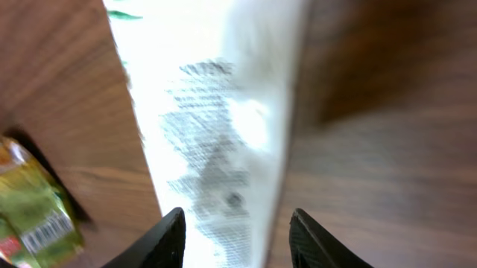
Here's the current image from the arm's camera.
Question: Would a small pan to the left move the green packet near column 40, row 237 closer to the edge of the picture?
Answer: No.

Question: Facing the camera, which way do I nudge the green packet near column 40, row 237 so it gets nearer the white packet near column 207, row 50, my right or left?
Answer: Left.

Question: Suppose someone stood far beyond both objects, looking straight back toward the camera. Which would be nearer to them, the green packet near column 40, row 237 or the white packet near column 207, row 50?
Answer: The green packet.

